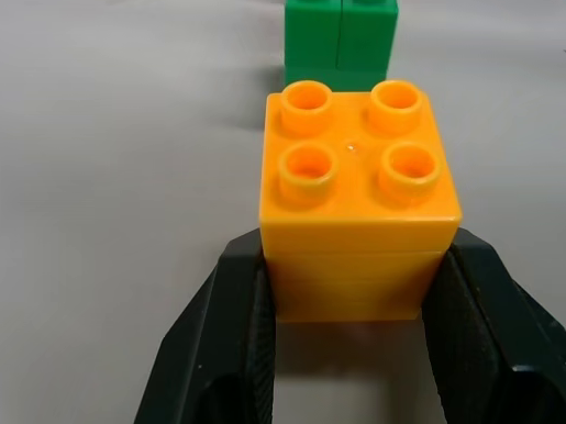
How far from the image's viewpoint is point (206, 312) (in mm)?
70

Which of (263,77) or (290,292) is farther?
(263,77)

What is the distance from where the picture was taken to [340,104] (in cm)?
8.7

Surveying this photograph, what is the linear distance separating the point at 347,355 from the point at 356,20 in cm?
8.8

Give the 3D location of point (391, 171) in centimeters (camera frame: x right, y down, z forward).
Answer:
(1.8, -0.7, 7.0)

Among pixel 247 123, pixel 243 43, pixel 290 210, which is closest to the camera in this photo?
pixel 290 210

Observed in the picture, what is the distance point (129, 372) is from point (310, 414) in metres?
0.04

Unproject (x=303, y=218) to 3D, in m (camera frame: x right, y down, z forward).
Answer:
(0.004, 0.001, 0.071)

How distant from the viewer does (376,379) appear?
0.08m

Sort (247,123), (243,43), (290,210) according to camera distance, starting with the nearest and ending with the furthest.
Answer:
(290,210) < (247,123) < (243,43)

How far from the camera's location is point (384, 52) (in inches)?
4.88

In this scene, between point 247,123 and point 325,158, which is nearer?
point 325,158

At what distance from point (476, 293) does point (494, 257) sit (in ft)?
0.03

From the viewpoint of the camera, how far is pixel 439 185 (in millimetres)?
74

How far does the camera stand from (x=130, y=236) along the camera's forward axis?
104 mm

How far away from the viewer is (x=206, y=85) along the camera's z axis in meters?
0.14

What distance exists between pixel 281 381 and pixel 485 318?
0.04 meters

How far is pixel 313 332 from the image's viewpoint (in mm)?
87

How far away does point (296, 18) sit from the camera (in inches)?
4.66

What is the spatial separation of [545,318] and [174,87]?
0.12 metres

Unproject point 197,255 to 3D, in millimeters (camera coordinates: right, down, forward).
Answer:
(-19, 10, 98)

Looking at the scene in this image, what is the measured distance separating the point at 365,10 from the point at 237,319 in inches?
3.58

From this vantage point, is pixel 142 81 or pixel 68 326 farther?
pixel 142 81
